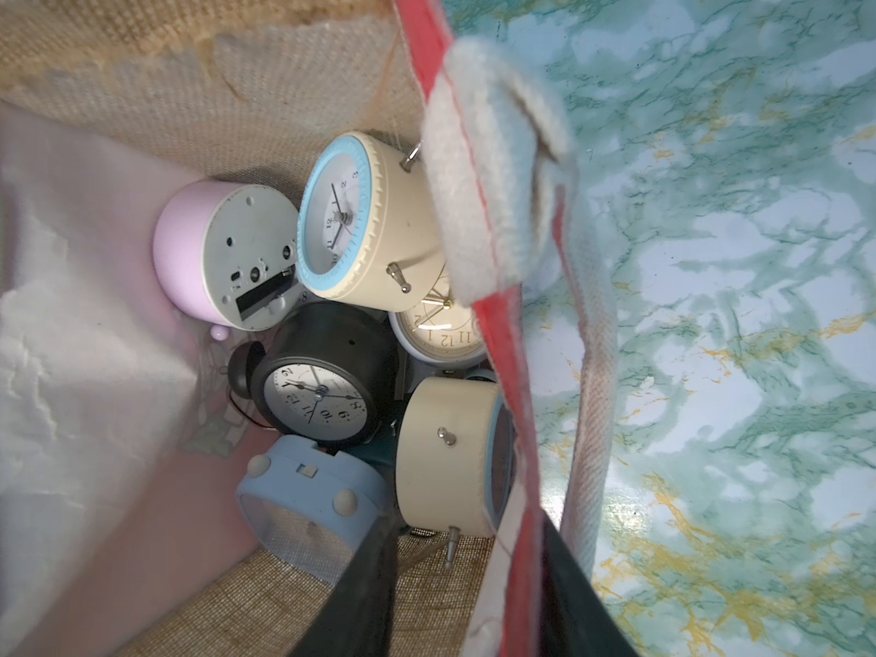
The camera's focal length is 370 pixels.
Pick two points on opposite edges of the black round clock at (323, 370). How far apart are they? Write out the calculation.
Actual span ≈ 10.6 cm
Edge pixels: (242, 345), (393, 393)
Span in the image = sqrt((393 - 242)^2 + (393 - 345)^2) = 158 px
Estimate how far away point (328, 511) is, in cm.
21.4
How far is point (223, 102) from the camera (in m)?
0.142
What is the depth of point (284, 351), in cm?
22.4
